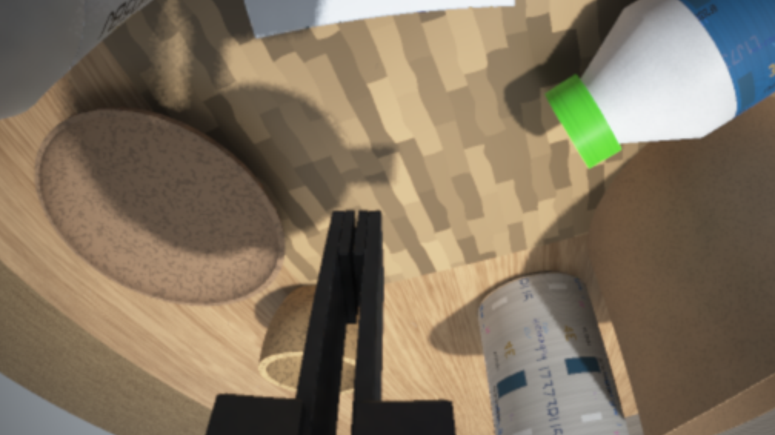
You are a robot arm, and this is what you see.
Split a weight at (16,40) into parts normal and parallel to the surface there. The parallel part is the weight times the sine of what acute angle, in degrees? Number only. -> 63
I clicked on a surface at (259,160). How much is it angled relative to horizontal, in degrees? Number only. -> 0
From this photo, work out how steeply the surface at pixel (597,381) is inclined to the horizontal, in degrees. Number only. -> 90
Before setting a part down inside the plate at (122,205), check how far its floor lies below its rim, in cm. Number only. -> 1.2
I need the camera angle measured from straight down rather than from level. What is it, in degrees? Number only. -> 47
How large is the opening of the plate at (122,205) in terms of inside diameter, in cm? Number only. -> 13.1
